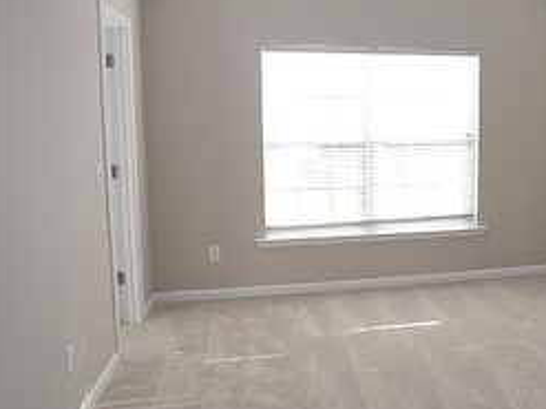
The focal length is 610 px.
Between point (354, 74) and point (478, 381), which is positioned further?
point (354, 74)

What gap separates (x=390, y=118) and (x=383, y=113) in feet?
0.21

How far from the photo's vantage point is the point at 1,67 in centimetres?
235

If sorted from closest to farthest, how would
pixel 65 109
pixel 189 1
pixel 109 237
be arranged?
pixel 65 109 → pixel 109 237 → pixel 189 1

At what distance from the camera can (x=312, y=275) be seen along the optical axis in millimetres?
4835

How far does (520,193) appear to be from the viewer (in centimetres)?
477

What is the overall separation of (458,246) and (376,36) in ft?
5.96

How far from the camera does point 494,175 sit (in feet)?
15.5

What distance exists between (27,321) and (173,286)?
2.30 meters

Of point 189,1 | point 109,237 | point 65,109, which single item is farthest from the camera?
point 189,1

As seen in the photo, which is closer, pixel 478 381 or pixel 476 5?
pixel 478 381

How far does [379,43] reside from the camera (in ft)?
14.9

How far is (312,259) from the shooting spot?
481cm

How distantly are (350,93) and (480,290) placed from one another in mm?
1856

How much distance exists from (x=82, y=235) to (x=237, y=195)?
5.43 feet

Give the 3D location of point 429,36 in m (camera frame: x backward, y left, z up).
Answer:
(-4.54, -1.22, 1.31)

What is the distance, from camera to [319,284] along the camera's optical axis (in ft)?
15.9

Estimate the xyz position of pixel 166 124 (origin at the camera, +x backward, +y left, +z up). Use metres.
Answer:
(-4.64, 0.69, 0.58)

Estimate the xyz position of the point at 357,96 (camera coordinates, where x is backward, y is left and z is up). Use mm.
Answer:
(-4713, -675, 850)

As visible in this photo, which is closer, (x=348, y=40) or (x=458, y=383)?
(x=458, y=383)

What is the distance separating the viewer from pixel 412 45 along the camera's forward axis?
4549 mm

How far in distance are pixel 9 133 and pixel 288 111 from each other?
2577 mm

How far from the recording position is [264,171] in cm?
474
